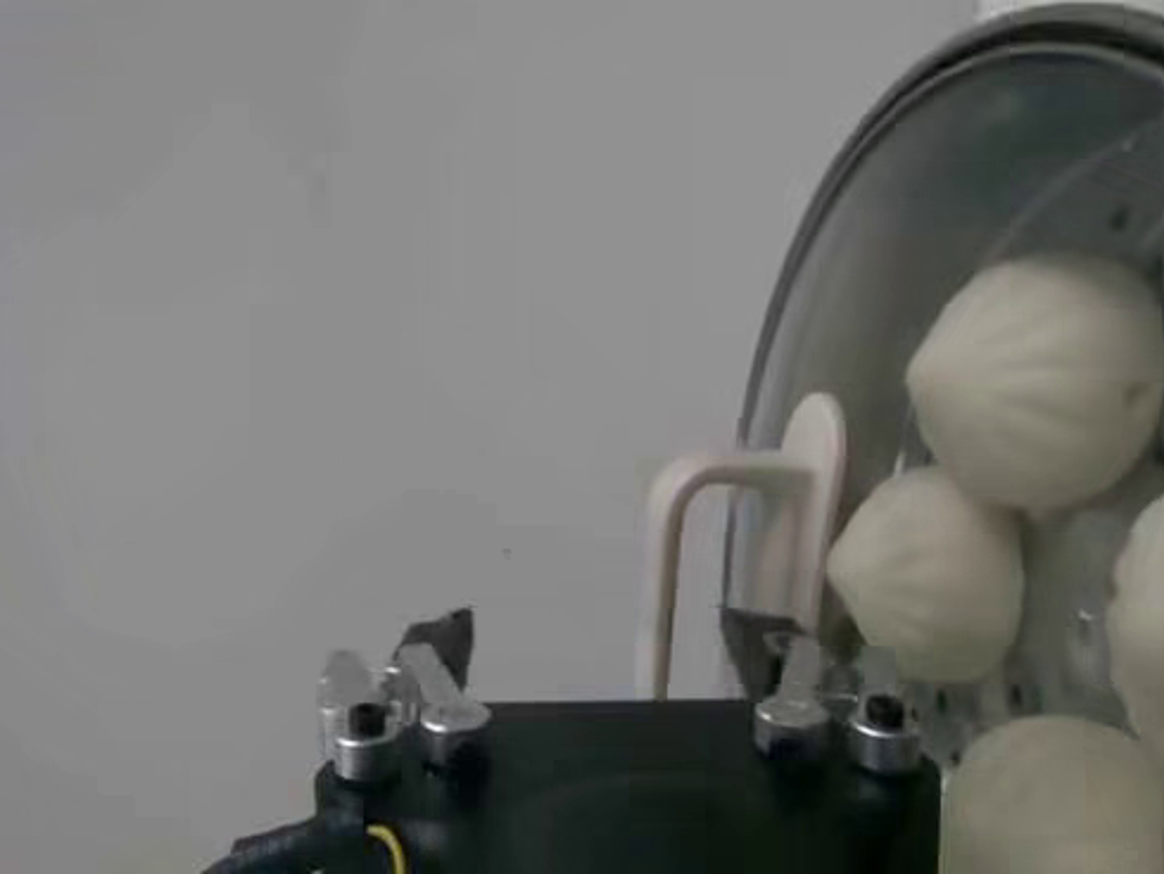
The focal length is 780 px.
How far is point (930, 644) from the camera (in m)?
0.27
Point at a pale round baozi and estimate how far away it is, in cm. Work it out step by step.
Location: (1036, 371)
Edge pixels: (1015, 262), (1068, 503)
Apparent size = sqrt((1068 - 1015)^2 + (503 - 262)^2) = 247 px
Actual size: about 7.0 cm
Distance from the camera = focal length * actual size / apparent size = 780 * 7.0 / 247 = 22.1 cm
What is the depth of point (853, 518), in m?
0.30
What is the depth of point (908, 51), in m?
0.50
